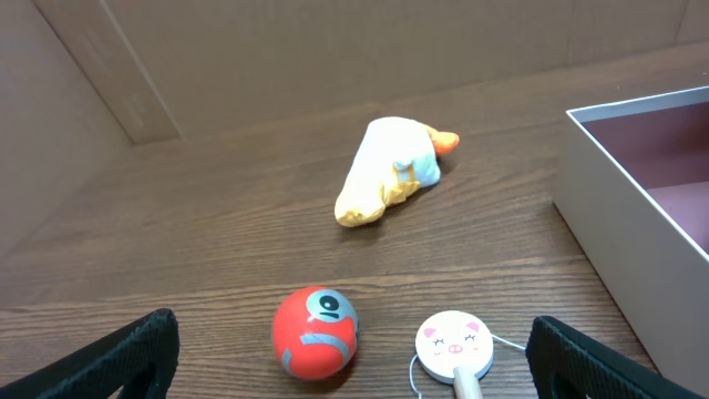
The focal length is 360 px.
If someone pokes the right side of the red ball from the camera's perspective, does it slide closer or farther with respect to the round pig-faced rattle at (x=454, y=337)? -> farther
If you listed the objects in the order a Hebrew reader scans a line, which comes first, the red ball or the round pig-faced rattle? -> the round pig-faced rattle
